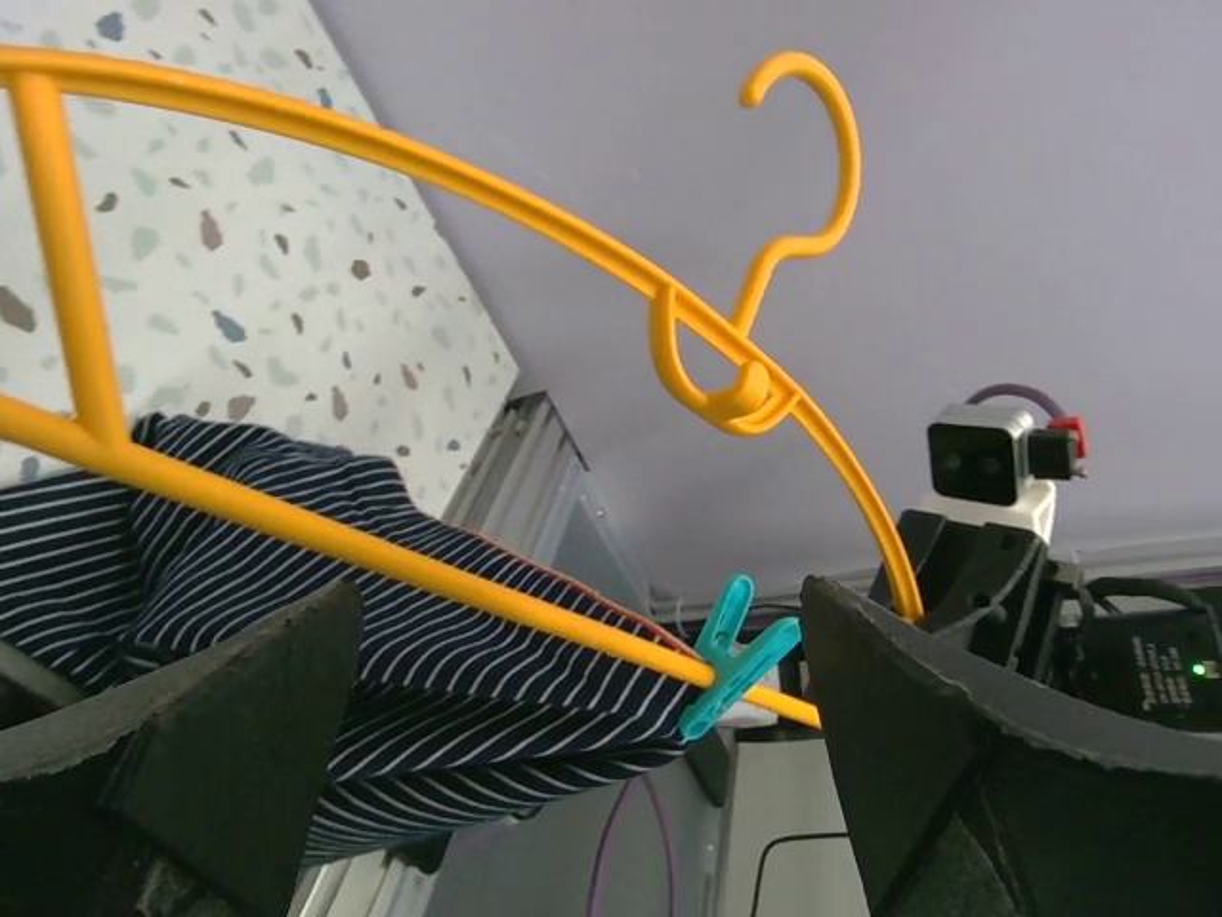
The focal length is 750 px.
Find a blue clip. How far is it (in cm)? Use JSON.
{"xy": [736, 669], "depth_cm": 21.5}
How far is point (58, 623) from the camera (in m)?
0.28
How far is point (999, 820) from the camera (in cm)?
7.3
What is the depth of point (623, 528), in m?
0.79
